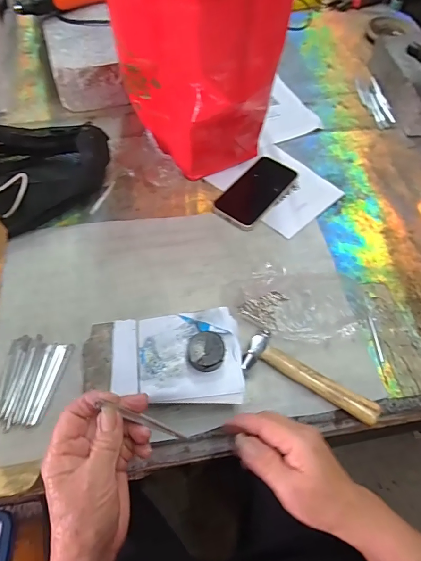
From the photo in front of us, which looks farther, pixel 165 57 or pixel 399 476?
pixel 399 476

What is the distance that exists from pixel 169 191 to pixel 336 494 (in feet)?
1.465

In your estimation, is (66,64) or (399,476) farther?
(399,476)

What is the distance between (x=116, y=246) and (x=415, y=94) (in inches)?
22.08

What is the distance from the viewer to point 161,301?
0.475 meters

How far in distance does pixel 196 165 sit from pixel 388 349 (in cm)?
37.1

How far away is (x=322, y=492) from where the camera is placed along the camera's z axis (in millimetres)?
279

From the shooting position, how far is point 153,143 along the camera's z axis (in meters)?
0.586

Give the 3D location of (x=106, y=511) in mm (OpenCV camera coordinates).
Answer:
(-71, 159, 255)

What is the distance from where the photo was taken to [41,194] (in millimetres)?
534

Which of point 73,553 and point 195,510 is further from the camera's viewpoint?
point 195,510

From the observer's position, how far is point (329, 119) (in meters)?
0.667

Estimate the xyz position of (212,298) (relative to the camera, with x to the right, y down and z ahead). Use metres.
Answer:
(0.003, 0.023, 0.470)

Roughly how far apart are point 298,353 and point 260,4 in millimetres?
390

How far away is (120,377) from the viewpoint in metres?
0.382

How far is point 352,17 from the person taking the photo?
86.4cm

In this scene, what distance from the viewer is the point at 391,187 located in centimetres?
60.2

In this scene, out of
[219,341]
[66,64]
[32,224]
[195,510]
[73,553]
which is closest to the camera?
[73,553]

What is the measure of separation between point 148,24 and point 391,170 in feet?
1.430

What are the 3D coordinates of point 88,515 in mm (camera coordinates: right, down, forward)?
(-81, 156, 246)

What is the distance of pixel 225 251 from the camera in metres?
0.517

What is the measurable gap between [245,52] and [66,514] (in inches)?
19.22

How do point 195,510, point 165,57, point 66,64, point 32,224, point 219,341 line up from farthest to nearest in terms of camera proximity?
point 195,510 → point 66,64 → point 32,224 → point 165,57 → point 219,341
